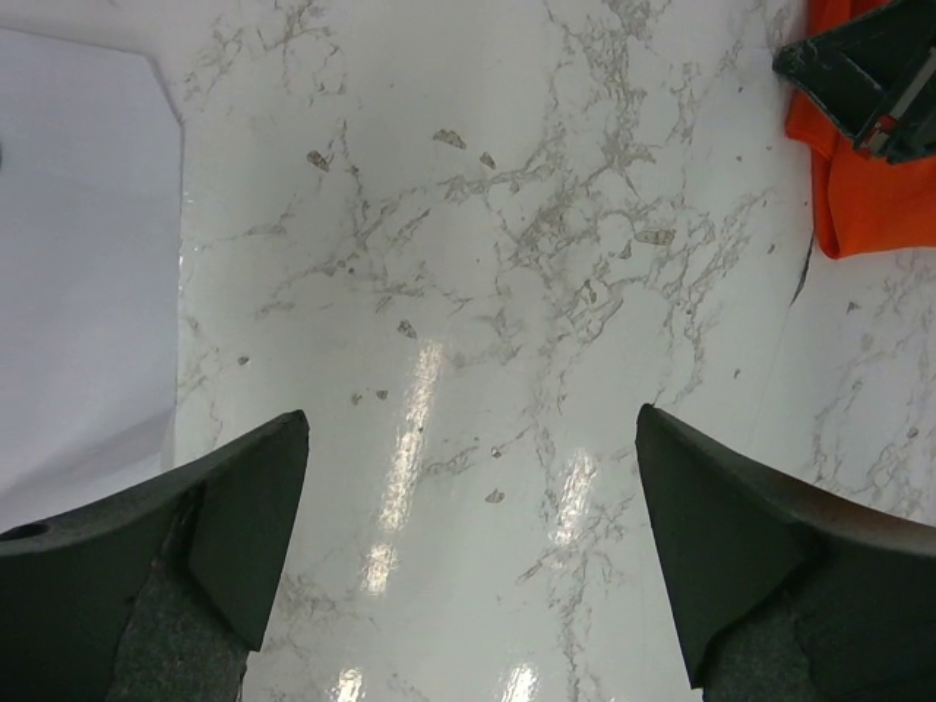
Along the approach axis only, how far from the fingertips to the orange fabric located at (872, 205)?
Approx. 206 mm

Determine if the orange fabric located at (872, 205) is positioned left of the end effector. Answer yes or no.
No

